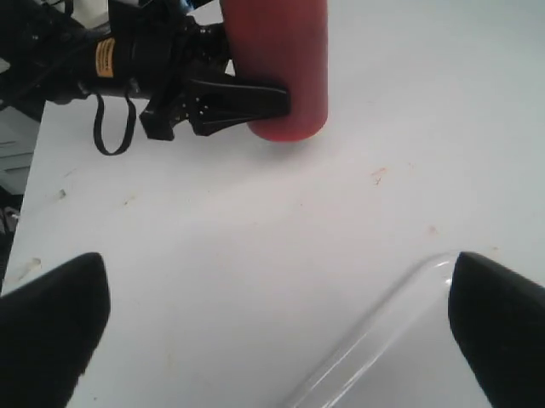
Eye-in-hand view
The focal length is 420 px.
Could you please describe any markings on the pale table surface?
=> The surface has a few small brownish smudges and scuffs scattered across it.
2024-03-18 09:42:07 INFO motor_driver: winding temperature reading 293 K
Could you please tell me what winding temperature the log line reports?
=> The log line reports a winding temperature of 293 K.
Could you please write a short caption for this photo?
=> A black robotic gripper holds an object over a white tabletop.
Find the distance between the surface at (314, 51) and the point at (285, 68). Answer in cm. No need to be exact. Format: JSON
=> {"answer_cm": 2}
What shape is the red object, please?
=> It is roughly cylindrical with a rounded end.
